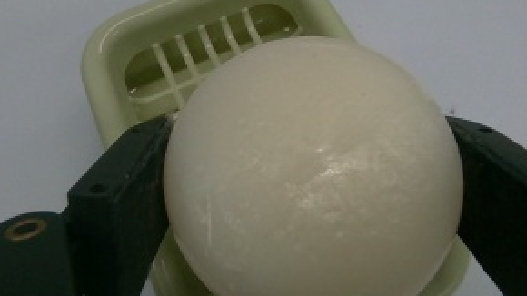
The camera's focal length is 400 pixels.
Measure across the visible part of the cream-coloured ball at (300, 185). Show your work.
Physical size ≈ 6.0 cm
Opposite edges: (166, 185), (460, 185)
Size in pixels = 460 - 166 = 294 px
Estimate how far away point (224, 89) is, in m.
0.083
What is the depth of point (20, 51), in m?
0.165
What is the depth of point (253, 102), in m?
0.079
